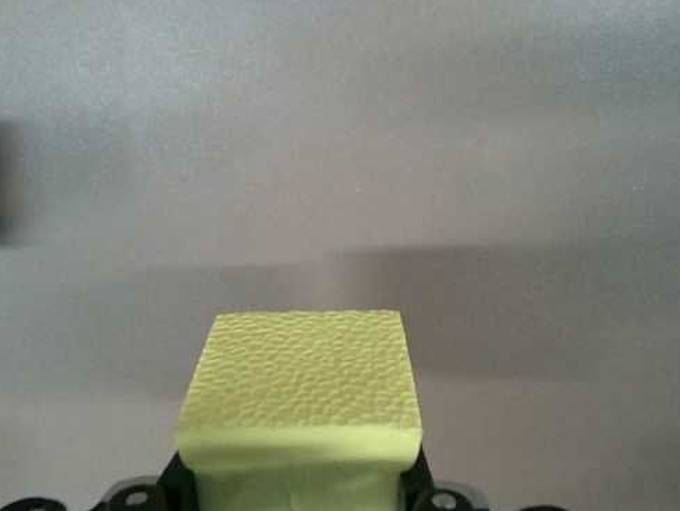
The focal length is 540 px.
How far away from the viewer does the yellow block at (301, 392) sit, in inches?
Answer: ~5.4 inches.
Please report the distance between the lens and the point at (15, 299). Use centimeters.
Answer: ~28.0 centimeters.
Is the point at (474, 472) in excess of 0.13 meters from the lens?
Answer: Yes.
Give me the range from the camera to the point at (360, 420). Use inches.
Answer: ~5.0 inches.
